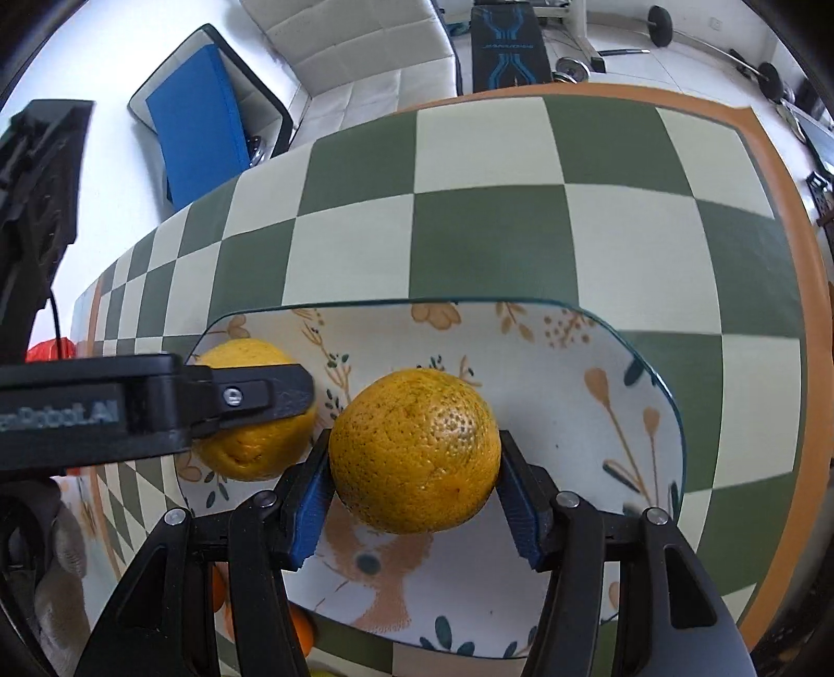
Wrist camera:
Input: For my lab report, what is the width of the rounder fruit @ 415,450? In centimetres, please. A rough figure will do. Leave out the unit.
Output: 5
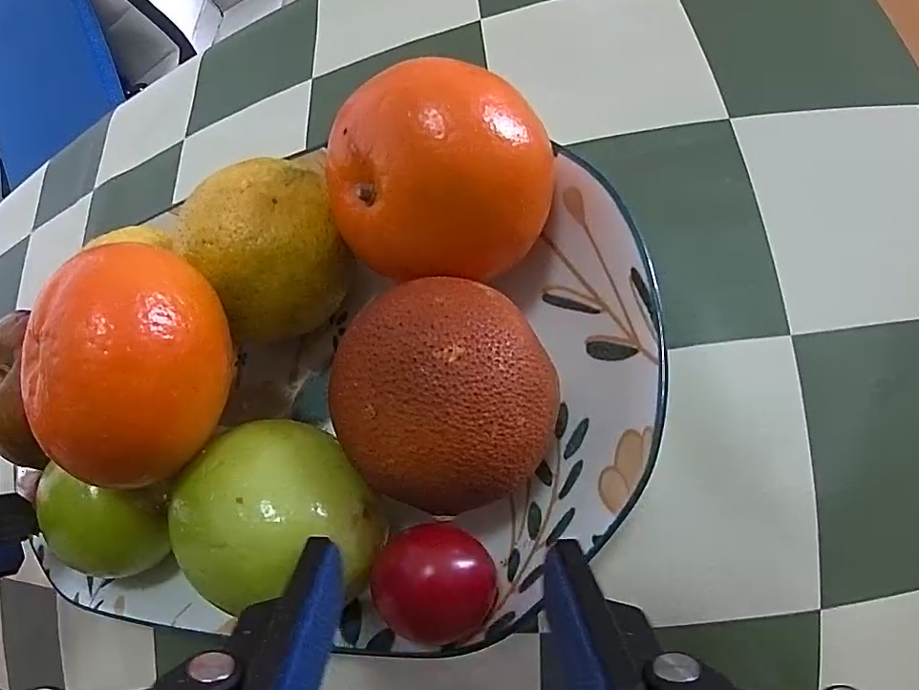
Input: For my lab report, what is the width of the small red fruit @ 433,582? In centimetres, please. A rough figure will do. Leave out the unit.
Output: 3
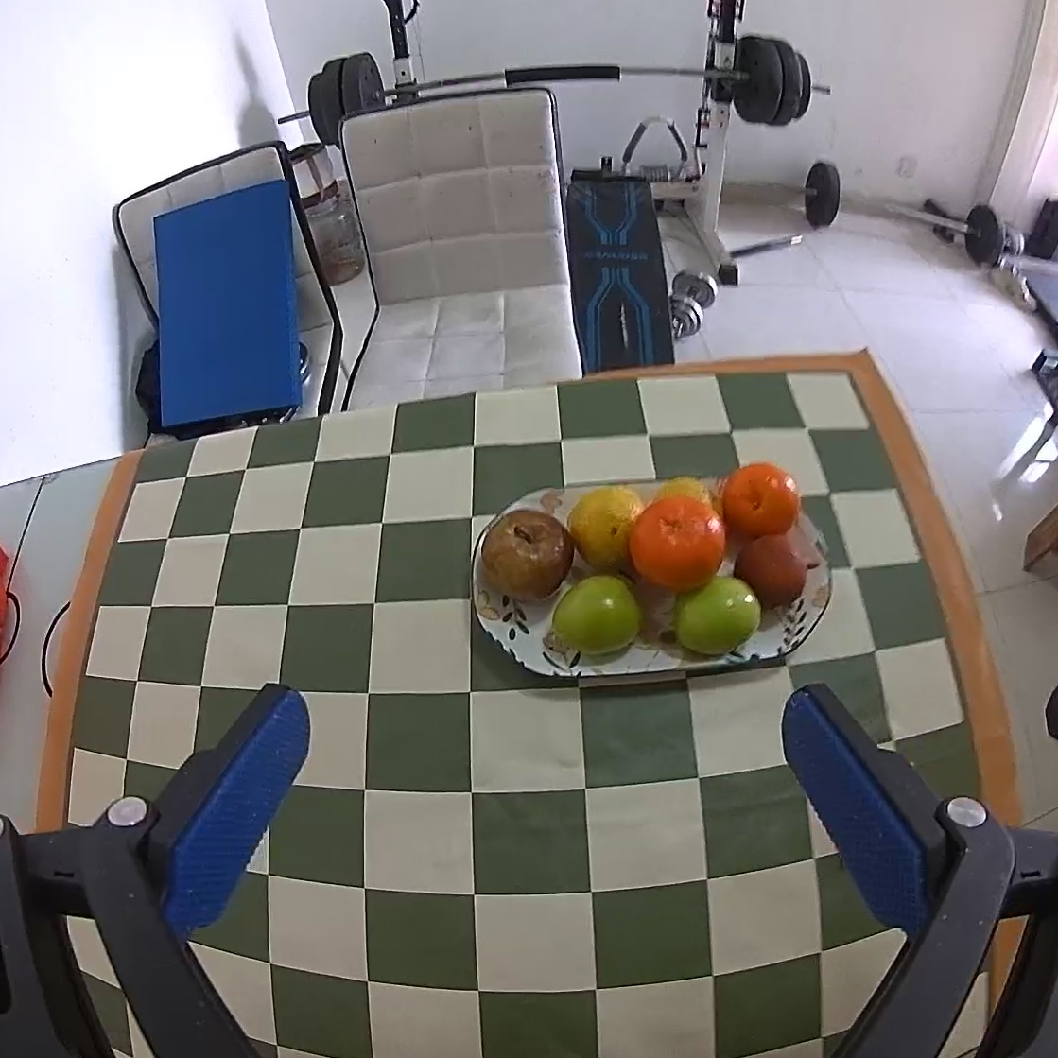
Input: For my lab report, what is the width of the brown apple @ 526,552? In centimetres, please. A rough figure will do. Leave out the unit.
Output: 6
